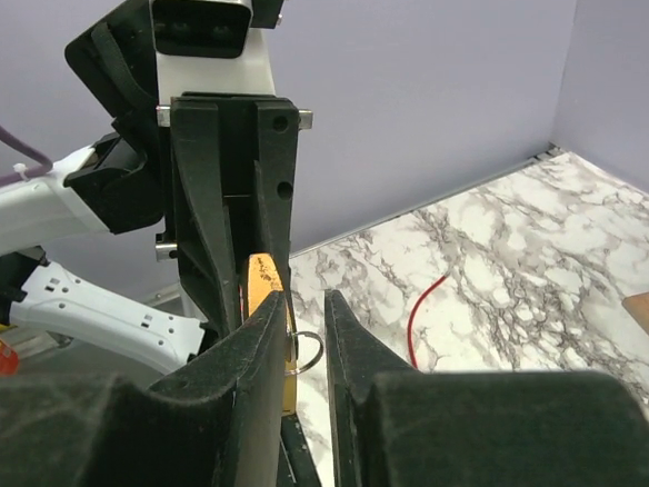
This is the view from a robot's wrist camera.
> For pixel (161, 388) and pixel (156, 197), whose distance to the camera is larger?
Pixel (156, 197)
> Along the viewing direction, how far away is pixel (221, 486)?
6.4 cm
> What's the camera depth reading for pixel (439, 65)?
74.1 cm
> From where the camera is, is pixel (452, 19) the more distant one compared to pixel (267, 132)? Answer yes or no.
Yes
> Can you tell if pixel (215, 169) is more than 10 cm away from the camera? Answer yes or no.
Yes
